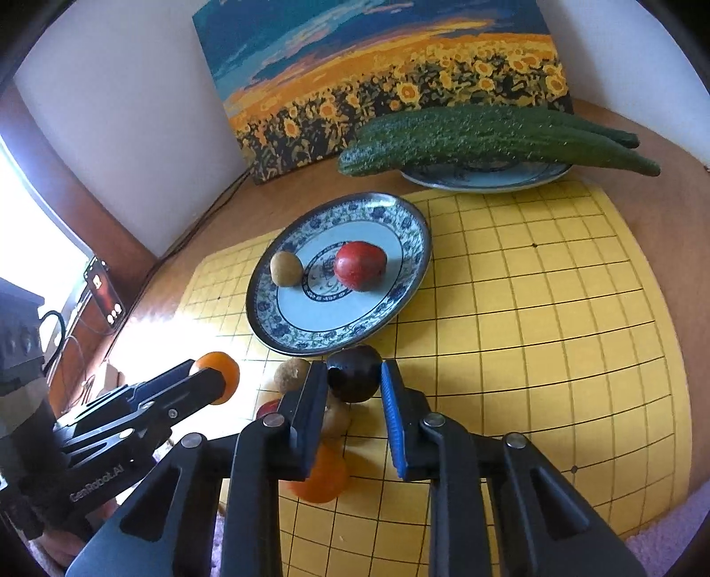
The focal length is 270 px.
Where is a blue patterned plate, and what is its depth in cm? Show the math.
Pixel: (319, 309)
Opposite edges: (255, 334), (420, 214)
Size in pixels = sqrt((420 - 255)^2 + (334 - 214)^2) = 204 px
Physical size: about 14.5 cm
Distance from the camera = focal length * physical size / size in pixels = 270 * 14.5 / 204 = 19.2 cm
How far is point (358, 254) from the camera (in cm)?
16.4
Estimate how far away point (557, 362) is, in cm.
10.8
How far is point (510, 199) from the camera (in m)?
0.177
